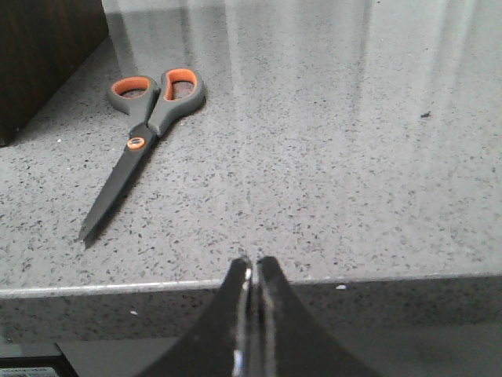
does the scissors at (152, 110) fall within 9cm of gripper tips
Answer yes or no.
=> no
